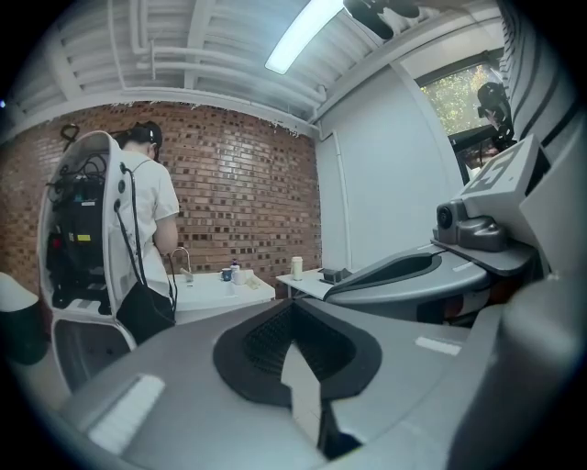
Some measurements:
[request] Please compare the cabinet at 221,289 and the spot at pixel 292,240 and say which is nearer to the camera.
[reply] cabinet at 221,289
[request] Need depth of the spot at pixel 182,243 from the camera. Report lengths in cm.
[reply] 96
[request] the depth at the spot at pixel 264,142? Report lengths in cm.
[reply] 146
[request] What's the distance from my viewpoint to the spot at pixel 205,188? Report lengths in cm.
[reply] 109
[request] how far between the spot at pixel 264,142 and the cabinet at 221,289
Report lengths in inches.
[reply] 63
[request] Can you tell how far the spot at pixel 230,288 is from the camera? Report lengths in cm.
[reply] 85
